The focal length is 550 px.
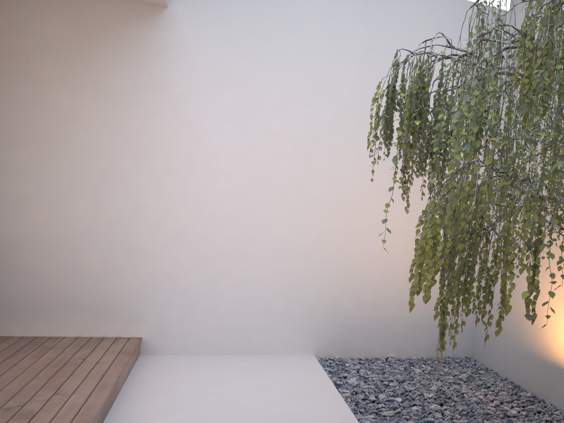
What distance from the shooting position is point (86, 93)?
4.47 metres

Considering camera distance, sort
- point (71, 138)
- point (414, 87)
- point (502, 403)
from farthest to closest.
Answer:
point (71, 138) → point (502, 403) → point (414, 87)

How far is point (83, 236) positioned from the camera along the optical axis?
14.7 feet

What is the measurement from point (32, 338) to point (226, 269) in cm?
135

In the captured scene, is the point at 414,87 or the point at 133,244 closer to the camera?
the point at 414,87

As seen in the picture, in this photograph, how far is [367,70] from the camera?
15.4 ft

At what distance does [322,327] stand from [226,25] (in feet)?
8.23

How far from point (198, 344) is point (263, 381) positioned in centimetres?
88

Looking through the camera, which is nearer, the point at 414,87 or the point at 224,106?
the point at 414,87

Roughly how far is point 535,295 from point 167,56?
3.59 metres

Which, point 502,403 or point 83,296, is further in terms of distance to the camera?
point 83,296

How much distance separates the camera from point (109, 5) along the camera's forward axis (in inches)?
177

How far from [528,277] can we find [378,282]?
3.04 meters

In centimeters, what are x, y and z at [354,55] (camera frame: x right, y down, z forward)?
(58, -130, 467)

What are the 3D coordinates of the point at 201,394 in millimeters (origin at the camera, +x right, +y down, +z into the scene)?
(-467, 1136, 3572)

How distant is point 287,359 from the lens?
446 centimetres

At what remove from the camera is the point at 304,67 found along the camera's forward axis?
4627 millimetres

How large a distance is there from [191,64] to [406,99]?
241cm

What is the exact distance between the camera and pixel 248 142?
458 cm

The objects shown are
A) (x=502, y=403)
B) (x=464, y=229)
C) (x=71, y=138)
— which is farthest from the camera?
(x=71, y=138)

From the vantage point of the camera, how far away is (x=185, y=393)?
3.58 meters

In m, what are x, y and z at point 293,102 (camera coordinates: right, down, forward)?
(0.08, -0.88, 4.62)

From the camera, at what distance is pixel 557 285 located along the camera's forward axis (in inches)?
140
